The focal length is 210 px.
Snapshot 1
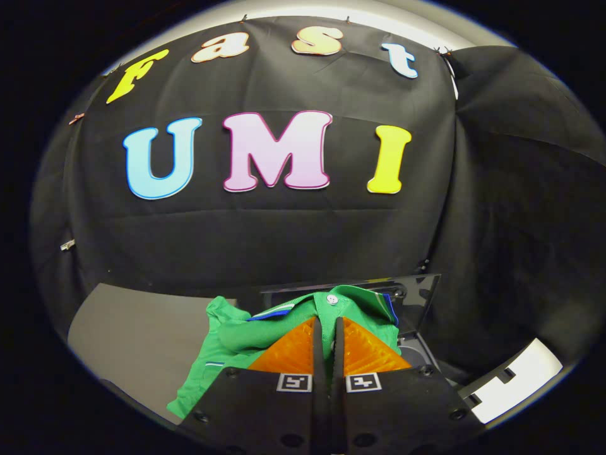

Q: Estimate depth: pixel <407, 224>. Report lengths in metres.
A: Along the camera's viewing axis, pixel <407, 224> is 0.804 meters out.
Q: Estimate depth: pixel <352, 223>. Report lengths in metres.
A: The estimated depth of pixel <352, 223> from the camera is 0.772 meters.
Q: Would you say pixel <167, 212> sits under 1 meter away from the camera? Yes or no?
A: Yes
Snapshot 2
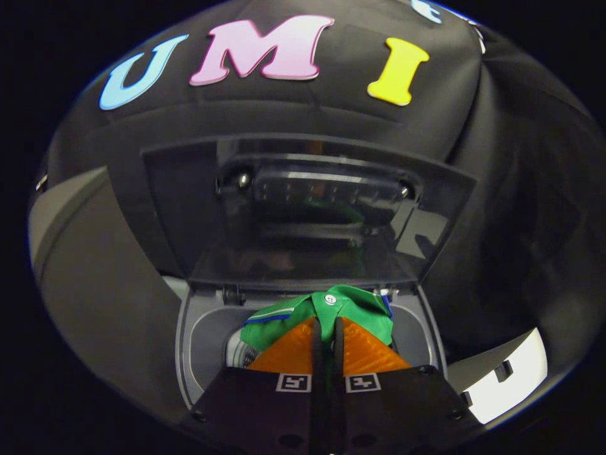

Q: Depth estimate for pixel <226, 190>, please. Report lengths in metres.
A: The camera is separated from pixel <226, 190> by 0.172 meters.
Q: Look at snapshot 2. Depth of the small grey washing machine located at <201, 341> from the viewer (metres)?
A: The range from the camera to the small grey washing machine located at <201, 341> is 0.215 meters.
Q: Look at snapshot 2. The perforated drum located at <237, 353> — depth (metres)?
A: The perforated drum located at <237, 353> lies at roughly 0.252 meters from the camera.
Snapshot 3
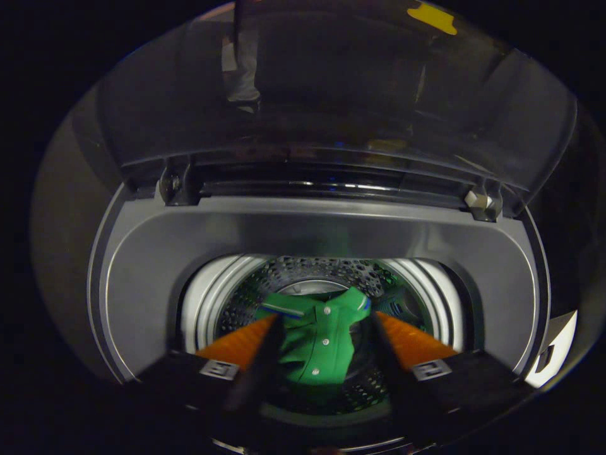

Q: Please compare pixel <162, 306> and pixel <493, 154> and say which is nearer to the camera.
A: Between pixel <493, 154> and pixel <162, 306>, the nearer to the camera turns out to be pixel <493, 154>.
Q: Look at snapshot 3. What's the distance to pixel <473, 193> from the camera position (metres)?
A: From where the picture was taken, pixel <473, 193> is about 0.132 meters away.
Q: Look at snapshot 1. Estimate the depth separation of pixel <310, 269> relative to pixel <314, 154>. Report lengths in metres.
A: The depth gap between pixel <314, 154> and the farther pixel <310, 269> is 0.183 meters.
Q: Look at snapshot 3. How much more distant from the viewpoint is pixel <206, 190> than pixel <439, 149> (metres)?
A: The front-to-back separation from pixel <439, 149> back to pixel <206, 190> is 0.033 meters.
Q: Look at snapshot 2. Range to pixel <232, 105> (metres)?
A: The distance between the lens and pixel <232, 105> is 0.447 meters.
